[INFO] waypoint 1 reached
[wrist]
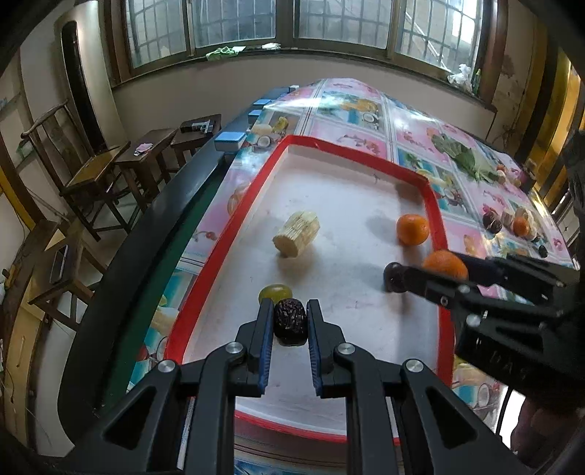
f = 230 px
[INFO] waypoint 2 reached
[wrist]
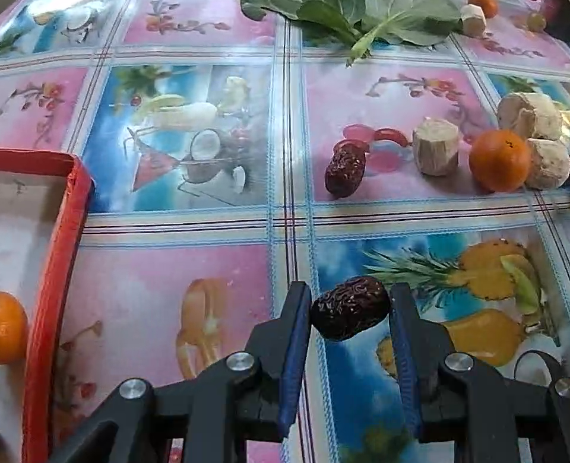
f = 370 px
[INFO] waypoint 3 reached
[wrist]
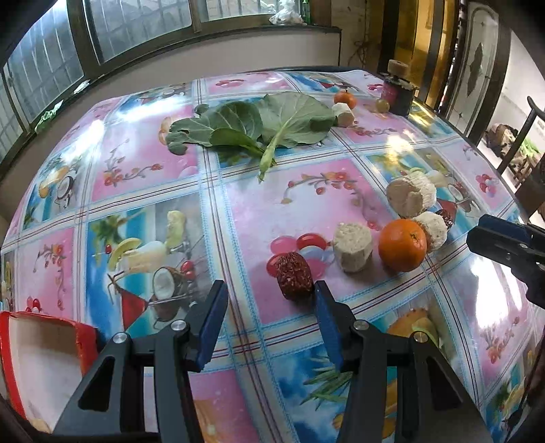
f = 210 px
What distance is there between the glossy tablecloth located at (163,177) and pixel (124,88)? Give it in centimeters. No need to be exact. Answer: ~99 cm.
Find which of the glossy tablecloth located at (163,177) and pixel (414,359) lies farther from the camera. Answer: The glossy tablecloth located at (163,177).
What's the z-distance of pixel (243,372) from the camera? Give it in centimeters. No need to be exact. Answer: ~10 cm.
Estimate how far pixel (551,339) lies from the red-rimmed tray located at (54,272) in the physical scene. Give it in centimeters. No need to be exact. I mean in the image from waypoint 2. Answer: ~23 cm.
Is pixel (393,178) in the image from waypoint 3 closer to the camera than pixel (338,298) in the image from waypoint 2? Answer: No.
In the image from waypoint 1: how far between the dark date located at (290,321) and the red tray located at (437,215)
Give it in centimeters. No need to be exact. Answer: ~20 cm.
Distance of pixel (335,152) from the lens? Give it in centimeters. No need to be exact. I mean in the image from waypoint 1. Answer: ~26 cm.
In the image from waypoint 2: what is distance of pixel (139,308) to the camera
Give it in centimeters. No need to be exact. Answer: ~16 cm.
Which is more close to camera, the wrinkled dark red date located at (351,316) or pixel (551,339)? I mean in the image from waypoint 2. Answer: The wrinkled dark red date located at (351,316).
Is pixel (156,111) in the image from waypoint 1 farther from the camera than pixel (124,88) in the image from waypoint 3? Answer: Yes.
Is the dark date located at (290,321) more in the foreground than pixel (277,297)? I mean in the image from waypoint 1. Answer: Yes.
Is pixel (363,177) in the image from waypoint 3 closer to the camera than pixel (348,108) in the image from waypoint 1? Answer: Yes.
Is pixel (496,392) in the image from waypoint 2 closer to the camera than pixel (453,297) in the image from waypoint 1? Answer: Yes.
